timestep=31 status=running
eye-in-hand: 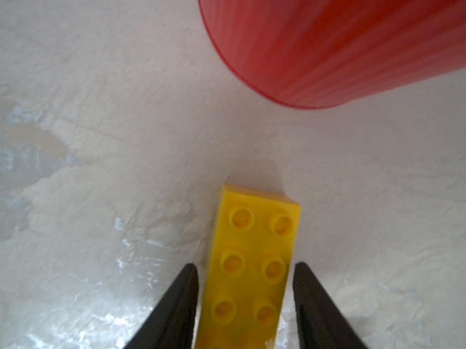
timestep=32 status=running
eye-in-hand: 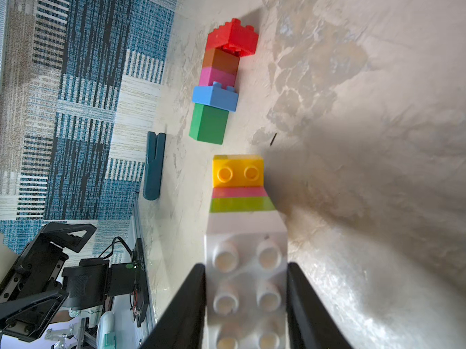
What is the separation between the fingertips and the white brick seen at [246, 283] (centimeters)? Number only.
0.9
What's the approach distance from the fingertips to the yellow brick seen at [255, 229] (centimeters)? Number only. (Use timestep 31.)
0.7
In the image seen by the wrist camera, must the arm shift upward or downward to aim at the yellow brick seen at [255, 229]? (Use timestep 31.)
up
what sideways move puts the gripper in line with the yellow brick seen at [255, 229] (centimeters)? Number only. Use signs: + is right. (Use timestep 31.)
0.3
